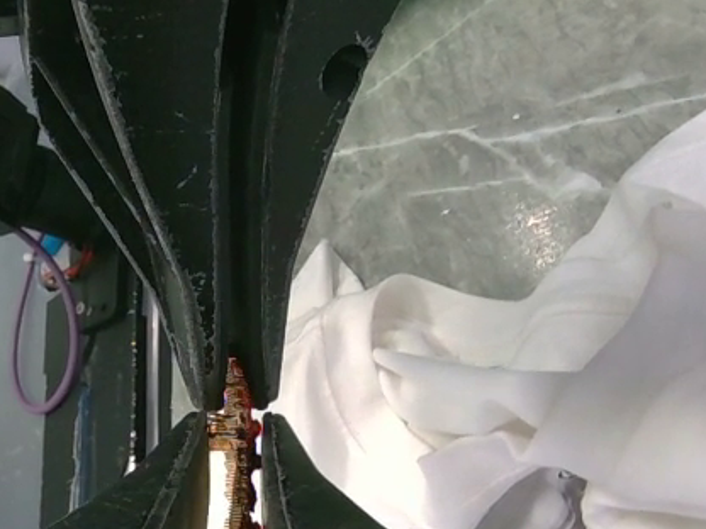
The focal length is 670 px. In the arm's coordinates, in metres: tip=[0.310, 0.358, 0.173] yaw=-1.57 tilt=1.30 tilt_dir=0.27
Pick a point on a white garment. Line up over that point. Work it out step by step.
White garment: at (635, 375)
Going straight down, the gripper lands at: (506, 481)
Offset right in the image: about 0.061 m
Offset up in the image: about 0.017 m
Image right, in the arm's axes = (cos(yaw), sin(yaw)) = (cos(-1.57), sin(-1.57)) = (0.001, -1.000)
Image up, in the arm's axes = (-sin(yaw), cos(yaw)) = (1.000, 0.001)
Move = offset right * image right + offset up * image up = 0.061 * (0.001, -1.000) + 0.017 * (1.000, 0.001) = (0.017, -0.061) m
New position = tip + move = (0.310, 0.358) + (0.017, -0.061) = (0.327, 0.297) m
Distance to move = sqrt(0.017^2 + (-0.061)^2) = 0.063 m
Already lined up (within 0.02 m)? 0.063 >= 0.02, so no
